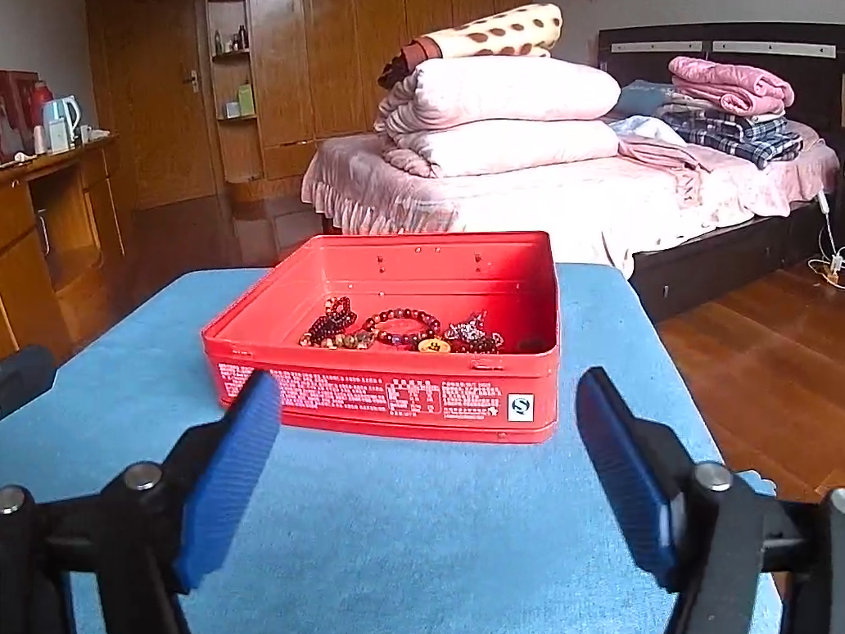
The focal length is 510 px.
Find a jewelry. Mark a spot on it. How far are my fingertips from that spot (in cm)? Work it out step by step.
Where the fingertips would meet: at (433, 391), depth ≈ 12.9 cm
Jewelry: at (429, 322), depth ≈ 47.2 cm
Forward = object depth − fingertip depth = 47.2 − 12.9 = 34.3 cm
Right of the fingertips ≈ -0.1 cm
Down from the fingertips ≈ 3.0 cm
Straight-line distance = √(forward² + right² + down²) = √(34.3² + (-0.1)² + 3.0²) = 34.4 cm
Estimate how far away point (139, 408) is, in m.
0.361
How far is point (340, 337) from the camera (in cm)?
43.1
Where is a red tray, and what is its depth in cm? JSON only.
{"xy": [379, 388], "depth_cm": 31.2}
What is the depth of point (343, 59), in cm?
345.2
